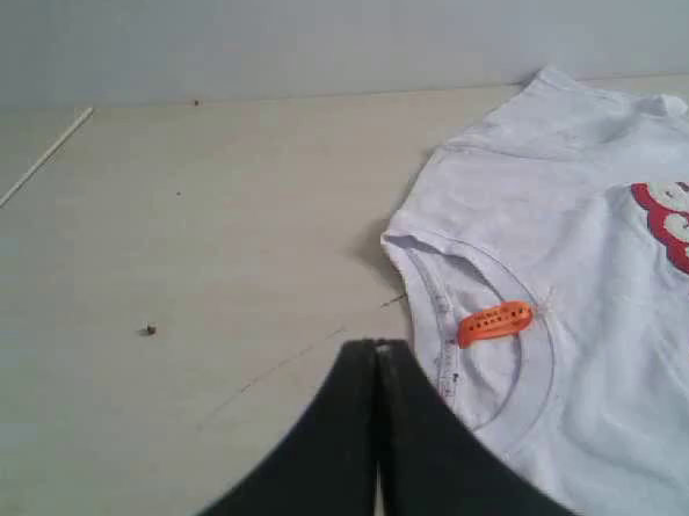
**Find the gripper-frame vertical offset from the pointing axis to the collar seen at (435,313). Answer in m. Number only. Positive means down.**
0.110

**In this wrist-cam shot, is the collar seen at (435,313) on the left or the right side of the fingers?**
right

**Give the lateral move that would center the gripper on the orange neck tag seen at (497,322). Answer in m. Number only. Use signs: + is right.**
0.077

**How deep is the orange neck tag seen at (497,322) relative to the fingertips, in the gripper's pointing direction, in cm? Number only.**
20.8

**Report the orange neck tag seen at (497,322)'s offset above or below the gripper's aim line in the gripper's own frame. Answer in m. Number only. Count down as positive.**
0.104

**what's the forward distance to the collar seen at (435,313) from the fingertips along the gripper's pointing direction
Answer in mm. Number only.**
230

